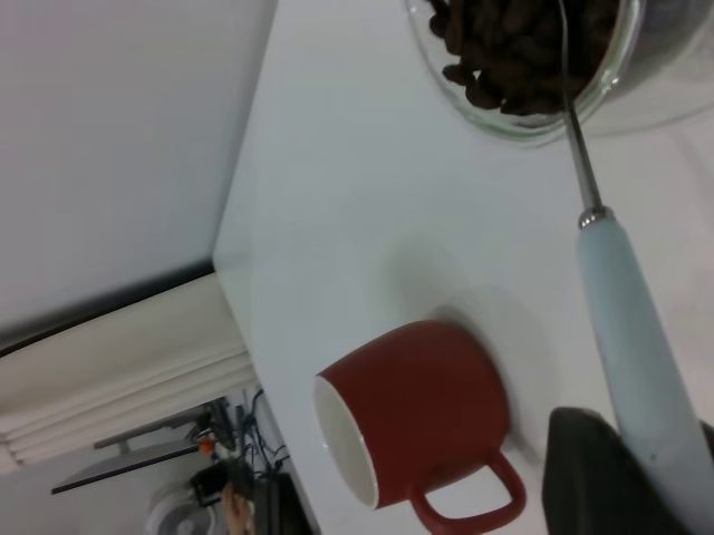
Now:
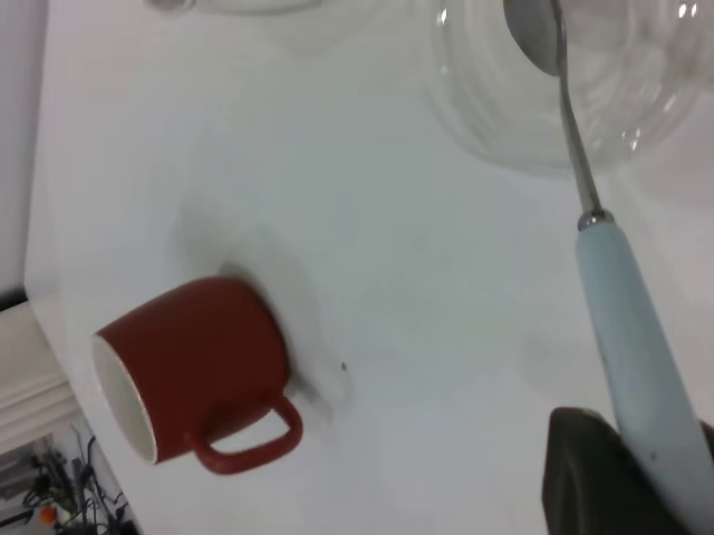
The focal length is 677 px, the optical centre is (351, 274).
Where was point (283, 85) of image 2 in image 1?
[553, 149]
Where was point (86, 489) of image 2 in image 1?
[247, 435]
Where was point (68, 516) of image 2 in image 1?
[226, 451]
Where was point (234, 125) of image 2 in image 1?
[479, 175]
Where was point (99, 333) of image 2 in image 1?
[323, 374]
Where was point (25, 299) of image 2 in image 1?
[212, 270]
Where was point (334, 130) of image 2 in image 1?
[615, 210]
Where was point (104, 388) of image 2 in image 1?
[319, 418]
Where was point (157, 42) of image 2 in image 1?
[397, 76]
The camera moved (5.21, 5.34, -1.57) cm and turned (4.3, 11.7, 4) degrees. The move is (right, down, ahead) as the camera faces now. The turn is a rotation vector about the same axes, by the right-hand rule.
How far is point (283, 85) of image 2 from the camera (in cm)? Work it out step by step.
Same point in image 1: (553, 149)
Lens distortion: small
With the camera's turn undone = (553, 149) rotated by (-4.3, -11.7, -4) degrees = (401, 196)
Parallax in x = 401 - 283 = 118 px
Pixels from centre = 401 - 351 = 50 px
Depth = (focal length * move right - pixels from centre * move ahead) / parallax = (677 * 5.21 - 50 * (-1.57)) / 118 = (3527.17 - (-78.5)) / 118 = 3605.67 / 118 = 30.6 cm
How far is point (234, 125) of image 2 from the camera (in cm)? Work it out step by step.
Same point in image 1: (479, 175)
Lens distortion: small
With the camera's turn undone = (479, 175) rotated by (-4.3, -11.7, -4) degrees = (334, 224)
Parallax in x = 334 - 234 = 100 px
Pixels from centre = 334 - 351 = -17 px
Depth = (focal length * move right - pixels from centre * move ahead) / parallax = (677 * 5.21 - (-17) * (-1.57)) / 100 = (3527.17 - 26.69) / 100 = 3500.48 / 100 = 35.0 cm
